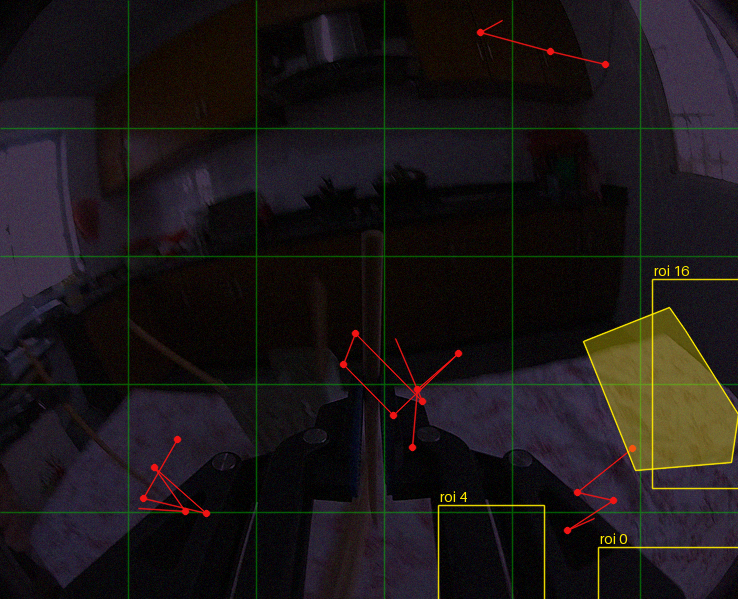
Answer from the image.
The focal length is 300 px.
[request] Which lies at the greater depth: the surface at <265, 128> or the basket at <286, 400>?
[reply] surface at <265, 128>
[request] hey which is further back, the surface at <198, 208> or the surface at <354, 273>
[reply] surface at <198, 208>
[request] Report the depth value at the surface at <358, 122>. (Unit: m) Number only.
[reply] 1.61
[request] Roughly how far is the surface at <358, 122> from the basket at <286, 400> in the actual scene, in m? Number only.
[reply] 1.80
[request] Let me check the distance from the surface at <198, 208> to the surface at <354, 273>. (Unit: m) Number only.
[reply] 1.37
